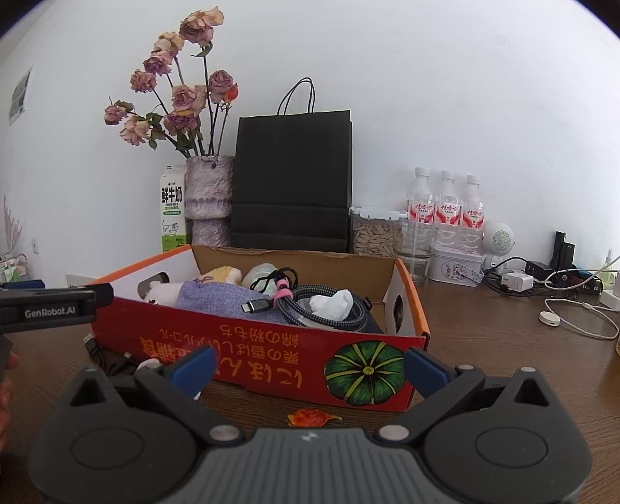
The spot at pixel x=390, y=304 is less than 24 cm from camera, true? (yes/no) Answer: No.
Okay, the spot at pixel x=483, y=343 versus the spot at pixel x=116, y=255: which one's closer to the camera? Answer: spot at pixel x=483, y=343
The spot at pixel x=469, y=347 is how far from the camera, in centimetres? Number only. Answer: 29.9
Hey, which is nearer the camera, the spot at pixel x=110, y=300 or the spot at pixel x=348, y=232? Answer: spot at pixel x=110, y=300
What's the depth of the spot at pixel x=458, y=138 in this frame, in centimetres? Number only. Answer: 56.4
